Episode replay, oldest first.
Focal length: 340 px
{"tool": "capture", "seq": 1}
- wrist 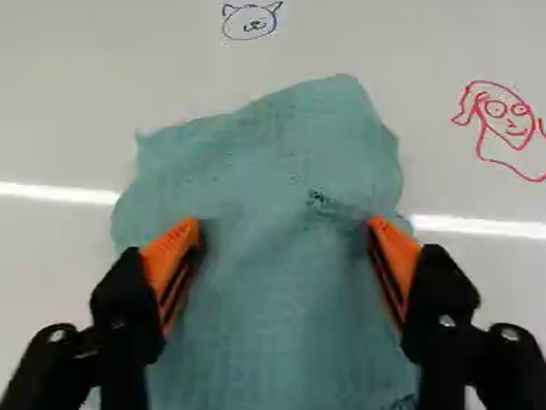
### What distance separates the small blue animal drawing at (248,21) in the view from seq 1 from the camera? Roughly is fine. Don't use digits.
Three hundred thirty-five millimetres

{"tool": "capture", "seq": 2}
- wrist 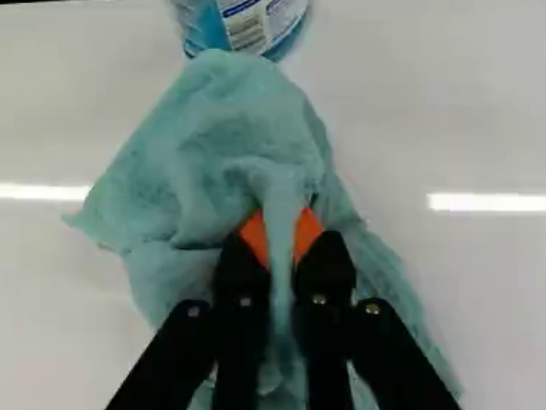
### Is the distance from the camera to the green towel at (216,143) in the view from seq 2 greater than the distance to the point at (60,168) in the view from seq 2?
No

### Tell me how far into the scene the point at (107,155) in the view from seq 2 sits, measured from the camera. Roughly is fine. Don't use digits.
Two hundred forty-eight millimetres

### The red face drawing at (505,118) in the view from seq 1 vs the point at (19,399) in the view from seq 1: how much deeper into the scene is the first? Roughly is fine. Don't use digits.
One hundred sixty millimetres

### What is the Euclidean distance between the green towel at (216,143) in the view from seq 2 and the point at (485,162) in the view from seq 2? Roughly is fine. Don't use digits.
One hundred seventy-seven millimetres

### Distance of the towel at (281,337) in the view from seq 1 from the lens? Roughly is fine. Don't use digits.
One hundred sixty-one millimetres

